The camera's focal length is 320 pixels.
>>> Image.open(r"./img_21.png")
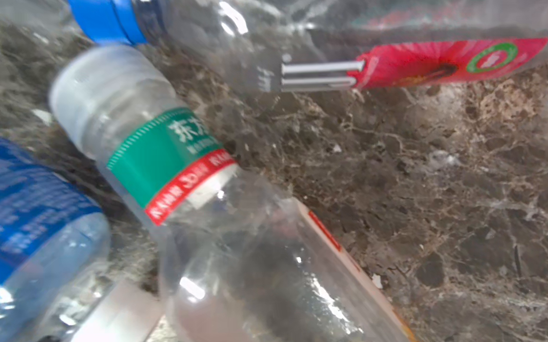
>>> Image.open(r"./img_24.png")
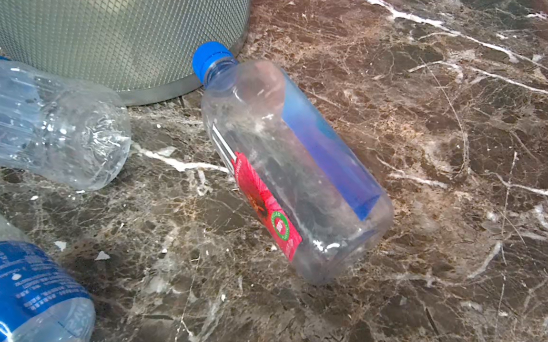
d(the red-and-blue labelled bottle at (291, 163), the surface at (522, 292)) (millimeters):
189
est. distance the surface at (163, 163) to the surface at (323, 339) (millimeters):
166
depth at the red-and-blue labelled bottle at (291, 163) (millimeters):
182
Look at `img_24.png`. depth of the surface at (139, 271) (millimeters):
211
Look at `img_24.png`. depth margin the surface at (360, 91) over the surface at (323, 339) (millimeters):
106
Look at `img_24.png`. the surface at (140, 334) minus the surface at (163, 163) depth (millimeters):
-61
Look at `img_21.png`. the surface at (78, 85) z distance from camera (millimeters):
116
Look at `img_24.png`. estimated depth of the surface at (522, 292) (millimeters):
208
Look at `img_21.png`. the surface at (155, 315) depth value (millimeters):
124
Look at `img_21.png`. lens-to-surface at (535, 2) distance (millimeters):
101
